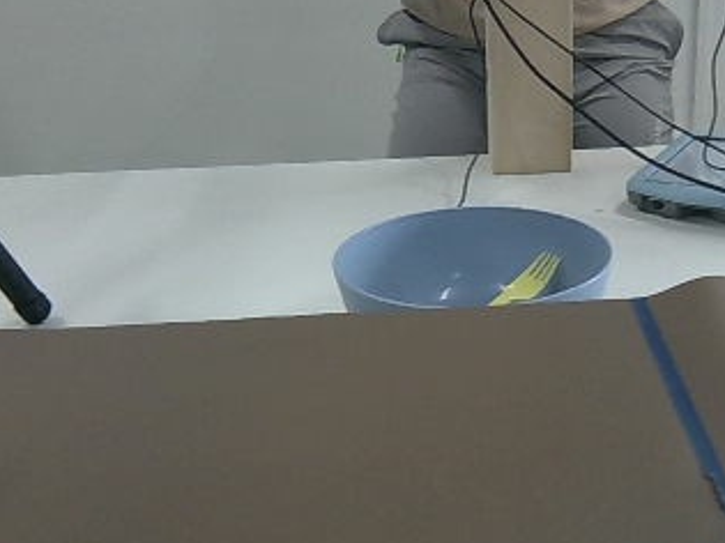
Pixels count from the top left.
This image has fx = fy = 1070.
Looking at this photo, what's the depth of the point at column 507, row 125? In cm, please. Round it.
around 121cm
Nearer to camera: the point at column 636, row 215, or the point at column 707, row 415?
the point at column 707, row 415
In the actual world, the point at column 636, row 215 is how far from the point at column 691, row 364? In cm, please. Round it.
around 53cm
